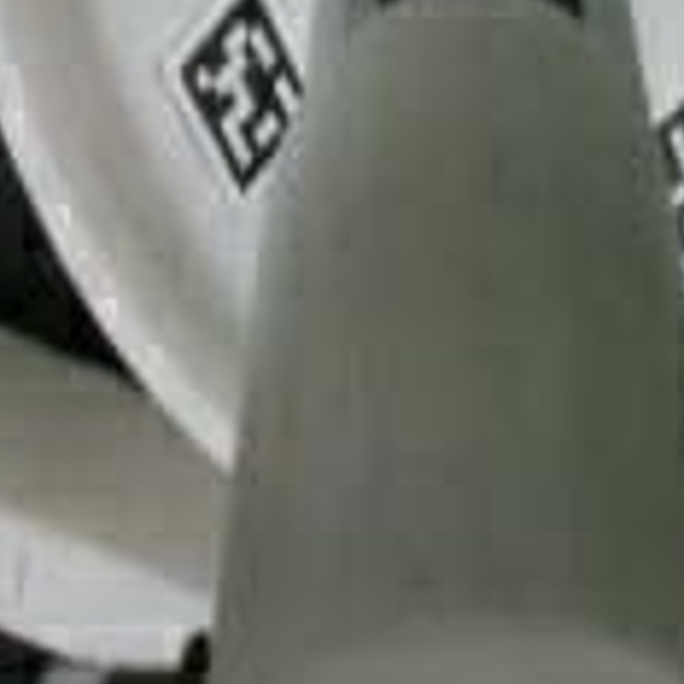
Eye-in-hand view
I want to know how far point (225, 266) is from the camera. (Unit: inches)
The depth is 8.0 in.
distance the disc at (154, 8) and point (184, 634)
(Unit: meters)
About 0.075 m apart.
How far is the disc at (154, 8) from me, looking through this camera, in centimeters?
The disc at (154, 8) sits about 18.1 cm away.
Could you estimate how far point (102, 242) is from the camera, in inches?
Around 7.6 in.
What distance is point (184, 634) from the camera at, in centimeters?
About 20.4 cm from the camera.
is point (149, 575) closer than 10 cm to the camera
No.
